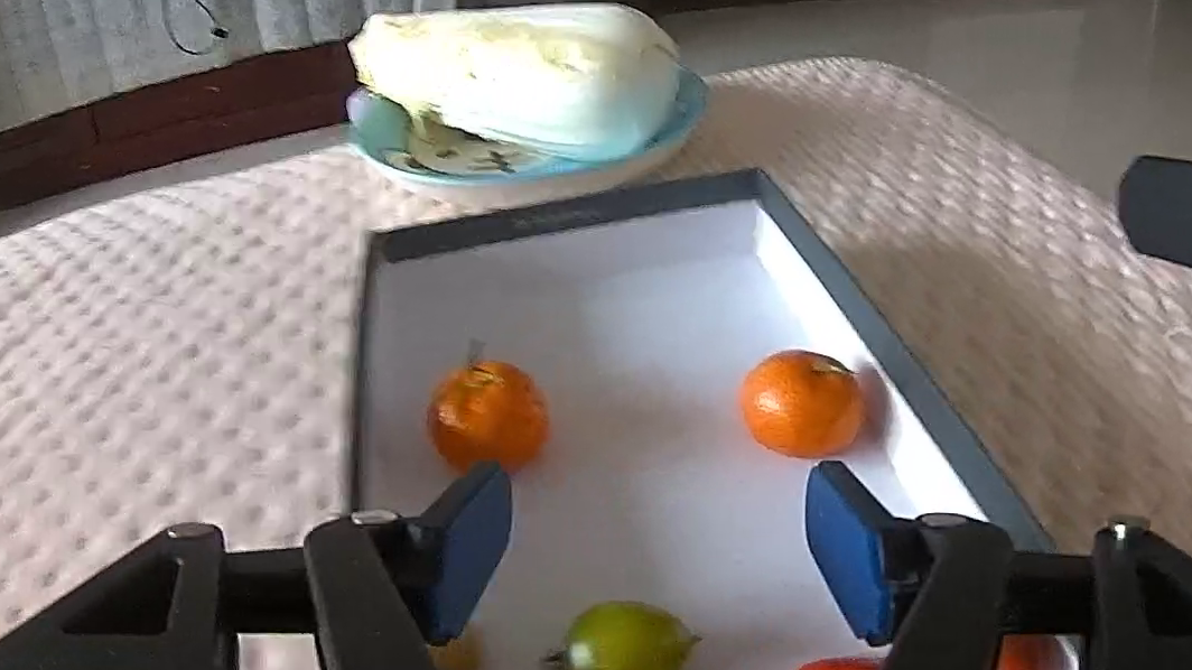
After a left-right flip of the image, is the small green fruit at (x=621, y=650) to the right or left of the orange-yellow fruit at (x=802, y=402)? right
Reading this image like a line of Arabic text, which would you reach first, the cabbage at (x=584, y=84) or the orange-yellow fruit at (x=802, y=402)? the orange-yellow fruit
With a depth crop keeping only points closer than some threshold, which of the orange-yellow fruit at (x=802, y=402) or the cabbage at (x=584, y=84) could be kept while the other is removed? the orange-yellow fruit
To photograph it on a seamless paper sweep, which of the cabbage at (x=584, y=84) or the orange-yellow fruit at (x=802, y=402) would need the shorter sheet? the orange-yellow fruit
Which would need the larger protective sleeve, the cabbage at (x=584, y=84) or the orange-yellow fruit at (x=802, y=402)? the cabbage
